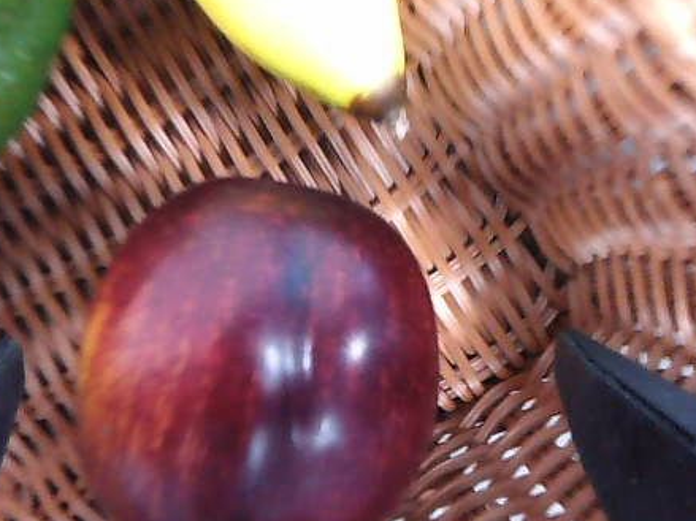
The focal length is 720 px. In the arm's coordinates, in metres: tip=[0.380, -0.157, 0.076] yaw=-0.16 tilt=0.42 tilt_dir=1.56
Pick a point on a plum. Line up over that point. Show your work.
Plum: at (257, 363)
Going straight down, the gripper lands at: (298, 354)
Error right in the image ≈ -0.005 m
Error up in the image ≈ 0.001 m
Image right, in the arm's axes = (cos(yaw), sin(yaw)) = (cos(-0.16), sin(-0.16)) = (0.987, -0.159)
Image up, in the arm's axes = (-sin(yaw), cos(yaw)) = (0.159, 0.987)
Move = error right × image right + error up × image up = -0.005 × (0.987, -0.159) + 0.001 × (0.159, 0.987) = (-0.005, 0.002) m
Target = tip + move = (0.380, -0.157) + (-0.005, 0.002) = (0.375, -0.155) m
Distance to move = √((-0.005)² + 0.002²) = 0.005 m
Lined up before the move (within 0.02 m)? 0.005 < 0.02, so yes
